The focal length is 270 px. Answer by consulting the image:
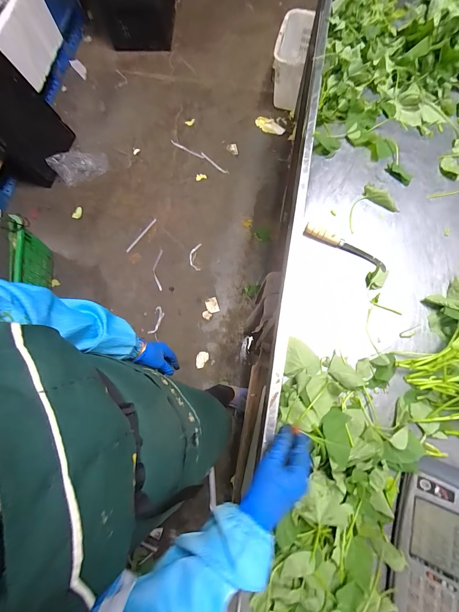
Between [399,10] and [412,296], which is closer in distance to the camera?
[412,296]

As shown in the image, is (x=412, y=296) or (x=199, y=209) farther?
(x=199, y=209)

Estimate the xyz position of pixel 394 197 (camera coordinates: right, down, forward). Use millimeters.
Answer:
(405, -265, 665)

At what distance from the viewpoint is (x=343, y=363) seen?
1.859ft

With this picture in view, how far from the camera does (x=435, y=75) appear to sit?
72.6cm

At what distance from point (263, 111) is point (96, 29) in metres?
1.273

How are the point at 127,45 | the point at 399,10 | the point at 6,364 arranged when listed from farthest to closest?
the point at 127,45 > the point at 399,10 > the point at 6,364

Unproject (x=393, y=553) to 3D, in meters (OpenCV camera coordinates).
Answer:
(0.274, 0.413, 0.454)

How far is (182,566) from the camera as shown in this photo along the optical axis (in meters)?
0.331

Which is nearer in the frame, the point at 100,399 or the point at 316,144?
the point at 100,399

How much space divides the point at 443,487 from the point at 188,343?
1076 millimetres

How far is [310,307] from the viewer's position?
61.8 centimetres

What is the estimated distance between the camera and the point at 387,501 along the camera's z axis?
0.488 meters

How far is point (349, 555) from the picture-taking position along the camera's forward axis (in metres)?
0.457

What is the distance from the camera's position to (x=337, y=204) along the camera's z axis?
67.8 cm

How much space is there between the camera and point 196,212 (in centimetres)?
154.1

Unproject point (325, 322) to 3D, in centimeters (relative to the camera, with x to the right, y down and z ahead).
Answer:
(21.6, 3.7, 60.8)

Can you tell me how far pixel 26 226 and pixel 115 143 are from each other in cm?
83.1

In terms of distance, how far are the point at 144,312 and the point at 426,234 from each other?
121.5 centimetres

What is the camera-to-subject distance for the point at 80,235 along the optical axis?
1.545m

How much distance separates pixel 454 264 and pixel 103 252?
1529mm

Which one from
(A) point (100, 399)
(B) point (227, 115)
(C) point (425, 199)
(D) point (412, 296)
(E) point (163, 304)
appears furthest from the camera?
(B) point (227, 115)

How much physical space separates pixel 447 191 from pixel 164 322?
1188 mm
